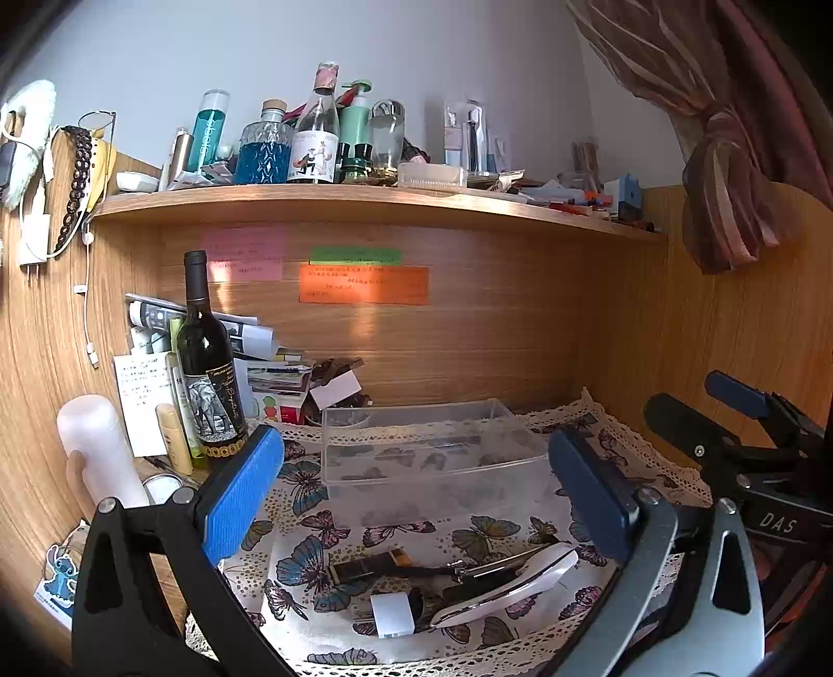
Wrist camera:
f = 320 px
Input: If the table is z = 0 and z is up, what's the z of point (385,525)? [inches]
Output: 0.0
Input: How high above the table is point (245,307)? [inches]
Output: 7.1
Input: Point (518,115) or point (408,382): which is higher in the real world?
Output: point (518,115)
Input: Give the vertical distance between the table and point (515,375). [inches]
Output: 2.1
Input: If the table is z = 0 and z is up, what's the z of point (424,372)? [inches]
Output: 2.6
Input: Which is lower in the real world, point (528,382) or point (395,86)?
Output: point (528,382)
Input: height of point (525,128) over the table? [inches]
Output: 21.2
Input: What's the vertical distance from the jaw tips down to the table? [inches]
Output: 8.2
